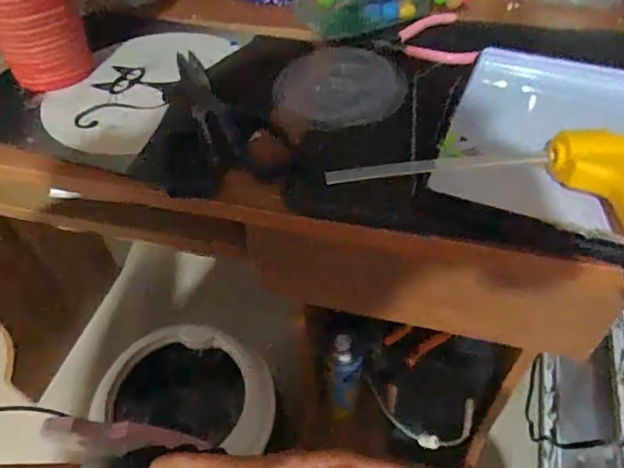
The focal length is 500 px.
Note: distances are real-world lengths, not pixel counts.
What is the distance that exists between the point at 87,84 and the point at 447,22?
32.5 centimetres

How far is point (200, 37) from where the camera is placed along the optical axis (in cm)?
46.4

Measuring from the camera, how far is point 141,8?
21.14 inches

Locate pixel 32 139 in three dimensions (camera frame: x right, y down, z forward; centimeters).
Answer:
(-20.9, -7.1, 37.6)

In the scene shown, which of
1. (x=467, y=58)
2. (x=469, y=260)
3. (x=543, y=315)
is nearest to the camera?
(x=469, y=260)

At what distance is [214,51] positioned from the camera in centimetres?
44.7

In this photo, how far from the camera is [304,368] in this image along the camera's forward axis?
30.60 inches

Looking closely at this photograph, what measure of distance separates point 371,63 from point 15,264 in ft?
2.15

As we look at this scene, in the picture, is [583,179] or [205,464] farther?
[583,179]

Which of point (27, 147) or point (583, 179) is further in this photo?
point (27, 147)

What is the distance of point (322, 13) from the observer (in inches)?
18.24

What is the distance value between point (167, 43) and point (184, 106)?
0.341 feet

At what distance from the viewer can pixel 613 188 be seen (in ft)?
0.95

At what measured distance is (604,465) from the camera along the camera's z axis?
697mm

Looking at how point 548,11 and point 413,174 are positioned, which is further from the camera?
point 548,11

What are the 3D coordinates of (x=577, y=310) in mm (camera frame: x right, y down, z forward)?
(179, 52, 339)

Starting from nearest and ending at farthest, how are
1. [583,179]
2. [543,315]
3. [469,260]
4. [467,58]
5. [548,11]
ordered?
[583,179], [469,260], [543,315], [467,58], [548,11]

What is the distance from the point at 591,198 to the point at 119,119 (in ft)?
1.10

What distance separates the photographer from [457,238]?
1.005 feet

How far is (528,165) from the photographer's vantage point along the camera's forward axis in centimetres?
30.4

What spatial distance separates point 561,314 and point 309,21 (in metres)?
0.33

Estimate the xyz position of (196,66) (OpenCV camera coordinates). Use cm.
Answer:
(-9.9, -14.3, 42.9)

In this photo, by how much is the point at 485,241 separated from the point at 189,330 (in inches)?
20.57
